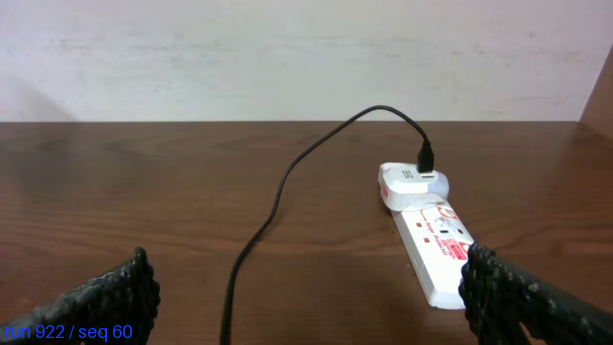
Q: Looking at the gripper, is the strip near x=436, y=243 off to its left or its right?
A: right
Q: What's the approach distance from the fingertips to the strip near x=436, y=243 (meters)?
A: about 0.173 m
